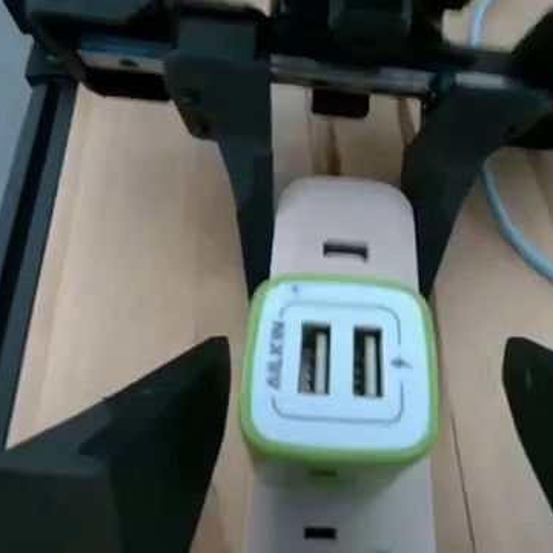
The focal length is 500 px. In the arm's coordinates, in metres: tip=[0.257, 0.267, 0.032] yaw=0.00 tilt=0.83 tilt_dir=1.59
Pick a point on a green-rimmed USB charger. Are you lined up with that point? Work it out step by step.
Green-rimmed USB charger: at (340, 369)
Spot straight below the gripper: (371, 359)
Gap right in the picture: about -0.007 m
Gap up in the picture: about -0.010 m
Picture right, in the arm's axes = (cos(yaw), sin(yaw)) = (cos(0.00), sin(0.00)) = (1.000, 0.000)
Picture up, in the arm's axes = (-sin(yaw), cos(yaw)) = (0.000, 1.000)
Move = gap right * picture right + gap up * picture up = -0.007 * (1.000, 0.000) + (-0.010) * (0.000, 1.000) = (-0.007, -0.010) m
New position = tip + move = (0.257, 0.267) + (-0.007, -0.010) = (0.250, 0.257) m
Length of the move = sqrt((-0.007)^2 + (-0.010)^2) = 0.012 m
Lined up (within 0.02 m)? 0.012 < 0.02, so yes
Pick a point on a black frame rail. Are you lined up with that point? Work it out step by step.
Black frame rail: at (11, 245)
Spot straight below the gripper: (371, 359)
Gap right in the picture: about -0.126 m
Gap up in the picture: about 0.059 m
Picture right, in the arm's axes = (cos(yaw), sin(yaw)) = (cos(0.00), sin(0.00)) = (1.000, 0.000)
Picture up, in the arm's axes = (-sin(yaw), cos(yaw)) = (0.000, 1.000)
Move = gap right * picture right + gap up * picture up = -0.126 * (1.000, 0.000) + 0.059 * (0.000, 1.000) = (-0.126, 0.059) m
New position = tip + move = (0.257, 0.267) + (-0.126, 0.059) = (0.131, 0.326) m
Length of the move = sqrt((-0.126)^2 + 0.059^2) = 0.139 m
Lined up (within 0.02 m)? 0.139 >= 0.02, so no
